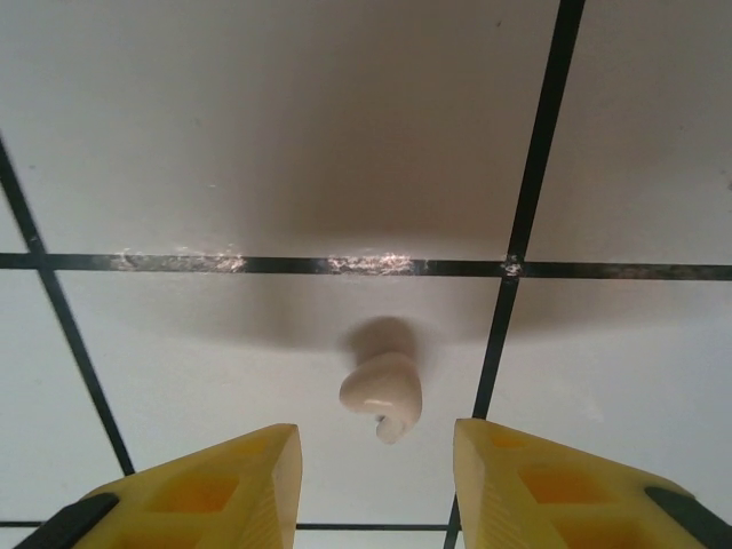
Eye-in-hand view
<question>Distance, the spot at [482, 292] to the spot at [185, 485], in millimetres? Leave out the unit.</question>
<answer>68</answer>
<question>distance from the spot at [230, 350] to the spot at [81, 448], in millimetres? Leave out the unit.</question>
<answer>60</answer>
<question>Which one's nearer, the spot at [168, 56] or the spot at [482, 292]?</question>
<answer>spot at [168, 56]</answer>
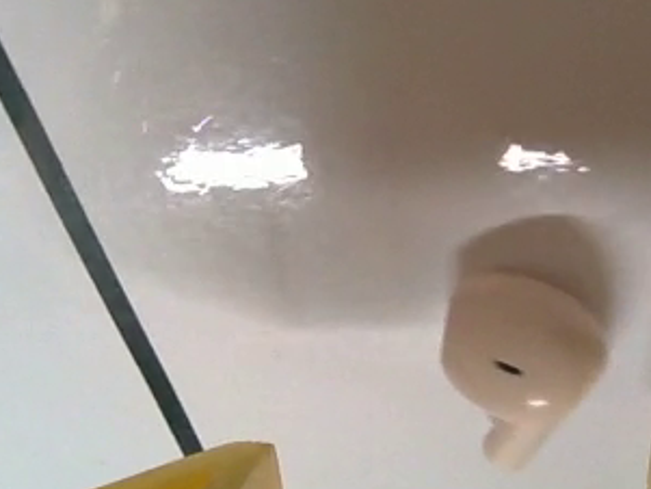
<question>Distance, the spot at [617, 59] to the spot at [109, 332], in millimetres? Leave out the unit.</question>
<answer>78</answer>
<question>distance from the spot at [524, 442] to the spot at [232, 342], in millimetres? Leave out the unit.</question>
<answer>40</answer>
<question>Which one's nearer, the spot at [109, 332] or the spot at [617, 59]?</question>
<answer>spot at [617, 59]</answer>
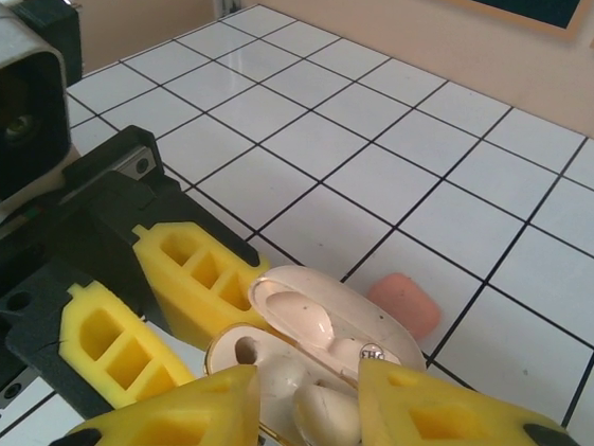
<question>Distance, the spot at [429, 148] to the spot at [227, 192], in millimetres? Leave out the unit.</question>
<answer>252</answer>
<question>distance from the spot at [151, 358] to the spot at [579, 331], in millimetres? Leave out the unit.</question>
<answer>375</answer>
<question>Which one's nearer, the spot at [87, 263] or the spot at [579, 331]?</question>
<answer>spot at [87, 263]</answer>
